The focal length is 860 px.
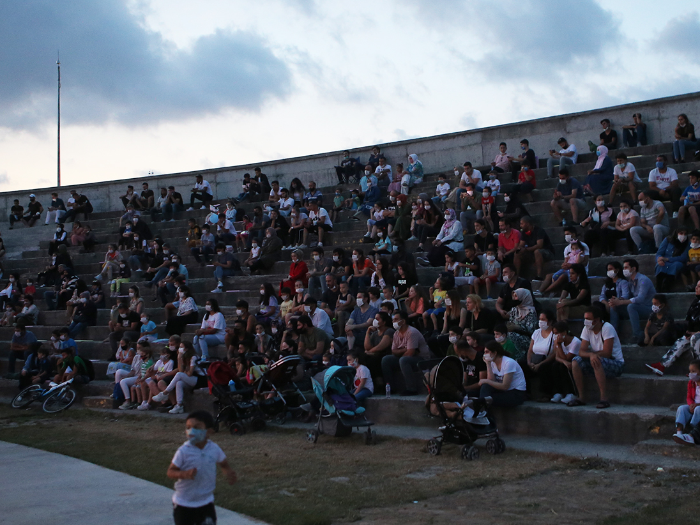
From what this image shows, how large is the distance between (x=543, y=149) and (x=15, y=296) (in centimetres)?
1494

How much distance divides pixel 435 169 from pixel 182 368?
37.2 feet

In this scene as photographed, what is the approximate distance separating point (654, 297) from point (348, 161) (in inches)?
572

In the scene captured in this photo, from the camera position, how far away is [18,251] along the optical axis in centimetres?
3049

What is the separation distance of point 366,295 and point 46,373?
7445 mm

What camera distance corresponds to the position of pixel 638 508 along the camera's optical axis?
736cm

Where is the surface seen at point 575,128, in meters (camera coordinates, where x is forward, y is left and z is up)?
(21.51, -5.75, 3.43)

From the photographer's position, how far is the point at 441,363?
1089 cm

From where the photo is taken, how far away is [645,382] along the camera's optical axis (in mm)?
10744

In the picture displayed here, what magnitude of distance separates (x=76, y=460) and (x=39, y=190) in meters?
24.5

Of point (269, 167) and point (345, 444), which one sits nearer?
point (345, 444)

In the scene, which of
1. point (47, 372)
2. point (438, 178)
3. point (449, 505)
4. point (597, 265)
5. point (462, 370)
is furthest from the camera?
point (438, 178)

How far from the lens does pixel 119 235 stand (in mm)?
26058

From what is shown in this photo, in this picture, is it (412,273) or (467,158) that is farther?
(467,158)

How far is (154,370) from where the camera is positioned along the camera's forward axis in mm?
16319

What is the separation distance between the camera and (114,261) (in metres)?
23.5

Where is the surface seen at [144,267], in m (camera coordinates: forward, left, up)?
(23.37, 5.44, -0.11)

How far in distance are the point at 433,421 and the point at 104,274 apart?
13.8 meters

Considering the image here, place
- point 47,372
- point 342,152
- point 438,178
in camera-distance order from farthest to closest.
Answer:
1. point 342,152
2. point 438,178
3. point 47,372

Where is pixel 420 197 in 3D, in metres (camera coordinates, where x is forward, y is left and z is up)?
(19.23, -1.59, 1.46)

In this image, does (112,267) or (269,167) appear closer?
(112,267)

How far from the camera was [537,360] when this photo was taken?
38.4 ft

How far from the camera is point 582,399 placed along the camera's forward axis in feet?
35.9
